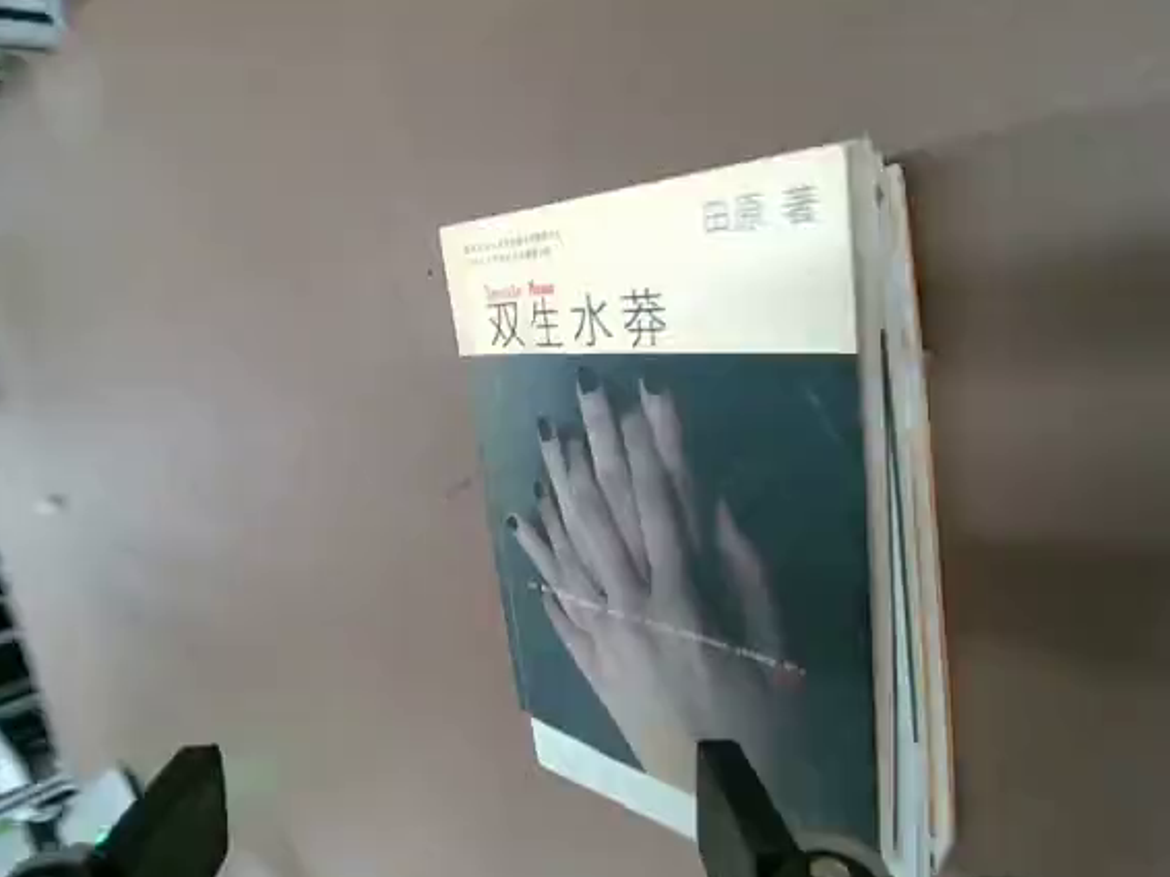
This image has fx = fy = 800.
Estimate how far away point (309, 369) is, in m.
0.527
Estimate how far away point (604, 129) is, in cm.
31.2
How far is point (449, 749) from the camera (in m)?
0.513
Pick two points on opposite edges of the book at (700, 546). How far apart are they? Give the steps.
True size: about 16.8 cm
Edges: (499, 579), (934, 509)
Size in pixels = sqrt((934 - 499)^2 + (579 - 509)^2) = 441 px
